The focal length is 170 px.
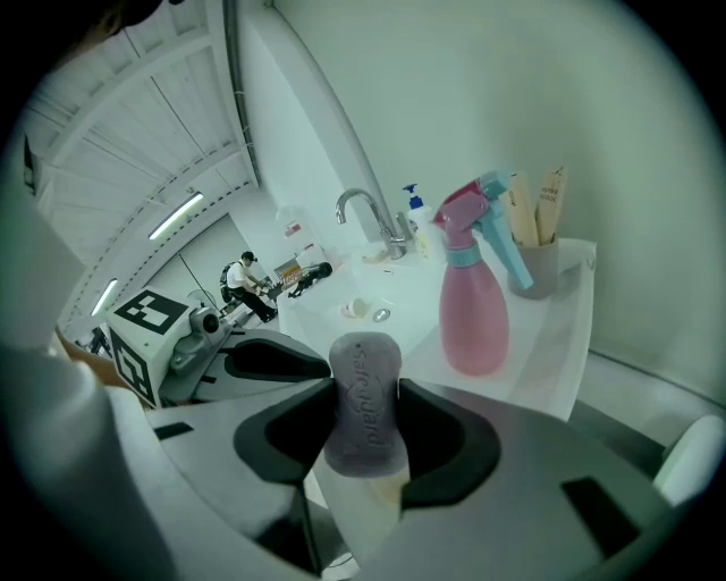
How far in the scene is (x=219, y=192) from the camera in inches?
114.60

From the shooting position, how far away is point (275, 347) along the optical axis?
15.5 centimetres

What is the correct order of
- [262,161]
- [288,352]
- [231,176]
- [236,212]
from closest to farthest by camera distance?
[288,352] < [262,161] < [231,176] < [236,212]

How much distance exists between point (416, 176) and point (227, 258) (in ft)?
16.29

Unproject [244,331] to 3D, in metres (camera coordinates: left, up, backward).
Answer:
(0.131, -0.042, -0.164)

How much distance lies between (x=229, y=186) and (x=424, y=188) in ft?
15.23

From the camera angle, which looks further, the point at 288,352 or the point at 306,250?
the point at 306,250

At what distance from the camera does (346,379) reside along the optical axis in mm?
100

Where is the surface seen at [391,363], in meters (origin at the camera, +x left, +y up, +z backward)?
(-0.018, -0.045, -0.104)

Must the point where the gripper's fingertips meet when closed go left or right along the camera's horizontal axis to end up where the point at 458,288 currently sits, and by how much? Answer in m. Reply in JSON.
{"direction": "right", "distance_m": 0.095}

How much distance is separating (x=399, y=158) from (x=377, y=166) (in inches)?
6.15

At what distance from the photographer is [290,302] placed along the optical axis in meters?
0.76

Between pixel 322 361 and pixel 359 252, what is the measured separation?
2.302 feet

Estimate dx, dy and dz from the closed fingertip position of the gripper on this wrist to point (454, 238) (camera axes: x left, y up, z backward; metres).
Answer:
(-0.081, 0.098, -0.021)

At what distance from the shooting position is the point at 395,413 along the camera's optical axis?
0.301 ft

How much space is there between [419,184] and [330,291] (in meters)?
0.60

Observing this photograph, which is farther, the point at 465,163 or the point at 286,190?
the point at 286,190

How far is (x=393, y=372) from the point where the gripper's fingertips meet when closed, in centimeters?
2.6

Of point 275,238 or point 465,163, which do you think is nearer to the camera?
point 465,163

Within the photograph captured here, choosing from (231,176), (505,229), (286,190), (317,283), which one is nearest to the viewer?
(505,229)

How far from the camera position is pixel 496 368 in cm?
16.8

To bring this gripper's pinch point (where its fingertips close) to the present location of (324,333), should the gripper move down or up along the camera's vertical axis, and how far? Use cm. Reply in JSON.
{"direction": "down", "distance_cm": 10.4}

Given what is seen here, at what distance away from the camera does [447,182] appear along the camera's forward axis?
47.0cm

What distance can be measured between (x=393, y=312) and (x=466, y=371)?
421mm

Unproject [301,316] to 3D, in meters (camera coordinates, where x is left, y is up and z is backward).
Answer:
(0.278, -0.098, -0.730)

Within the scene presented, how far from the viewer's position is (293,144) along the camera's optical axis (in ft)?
2.75

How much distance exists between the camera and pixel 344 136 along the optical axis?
2.086ft
